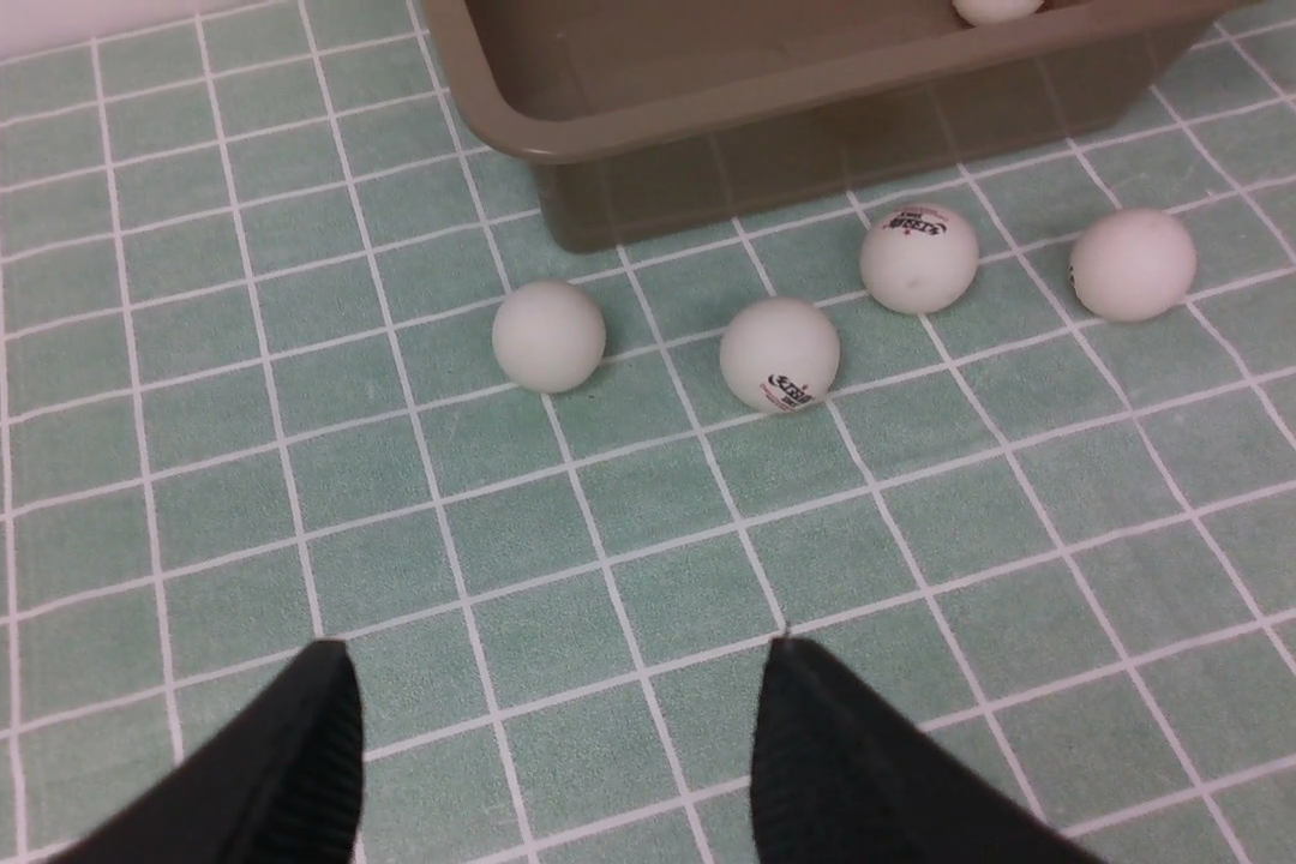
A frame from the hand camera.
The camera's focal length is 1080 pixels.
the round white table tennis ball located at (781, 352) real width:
3.9 cm
